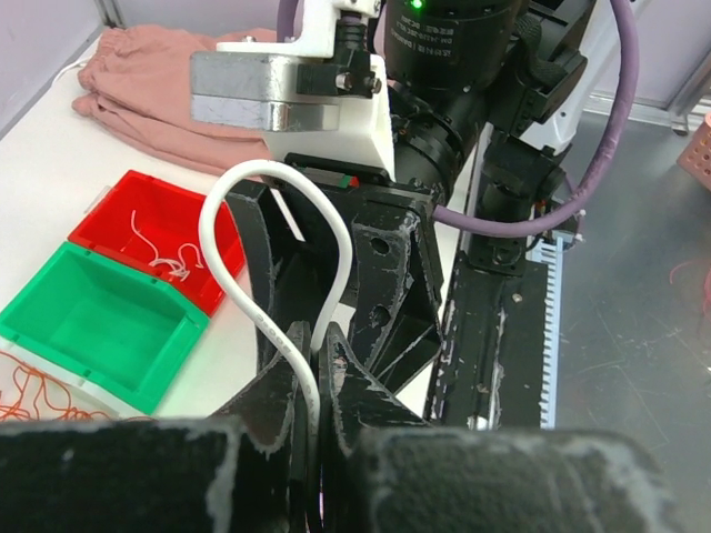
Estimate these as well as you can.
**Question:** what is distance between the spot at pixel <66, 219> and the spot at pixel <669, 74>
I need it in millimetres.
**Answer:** roughly 913 mm

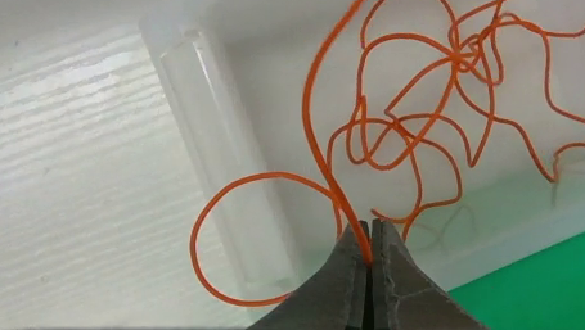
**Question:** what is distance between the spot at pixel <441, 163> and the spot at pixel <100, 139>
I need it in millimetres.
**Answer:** roughly 145 mm

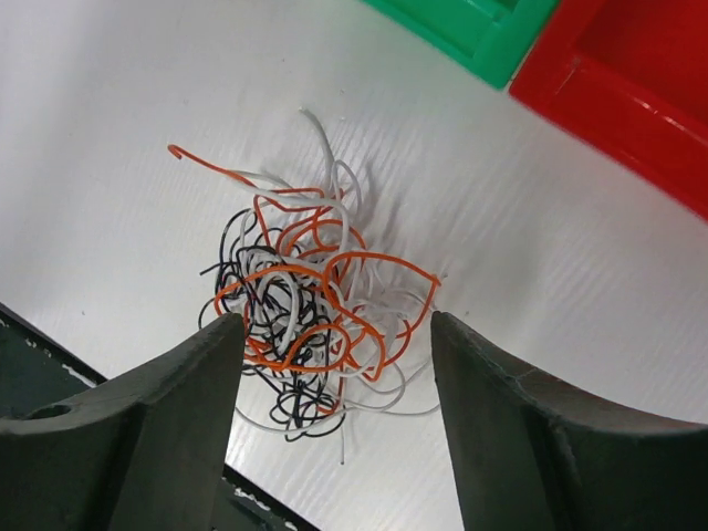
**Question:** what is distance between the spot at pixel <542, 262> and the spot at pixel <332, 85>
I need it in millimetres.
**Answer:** roughly 128 mm

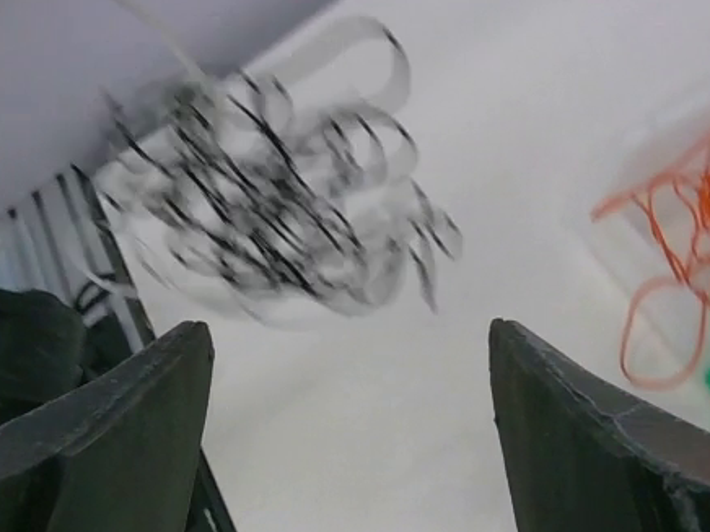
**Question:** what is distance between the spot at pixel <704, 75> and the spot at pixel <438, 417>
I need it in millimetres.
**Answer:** roughly 300 mm

